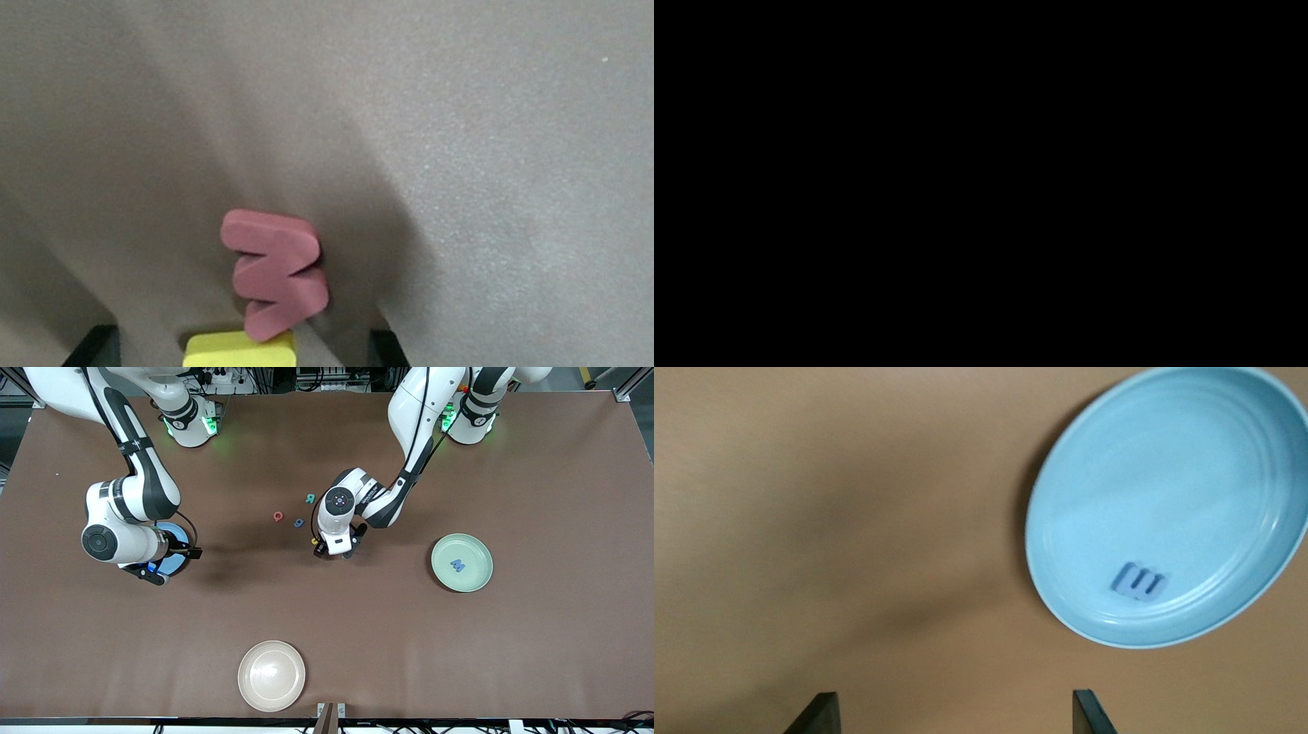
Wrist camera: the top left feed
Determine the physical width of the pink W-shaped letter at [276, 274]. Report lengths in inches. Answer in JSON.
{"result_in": 0.9}

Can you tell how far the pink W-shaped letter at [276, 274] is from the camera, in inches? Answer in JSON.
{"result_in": 5.2}

